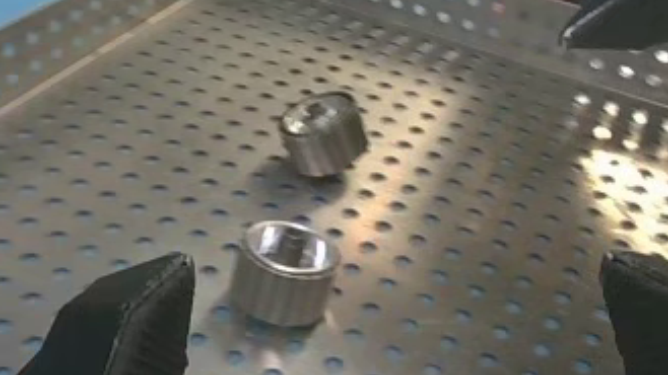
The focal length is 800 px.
The estimated width of the metal roller @ [285, 266] is 3.1 centimeters.
Along the camera's viewing axis, the metal roller @ [285, 266] is 25.9 centimeters out.
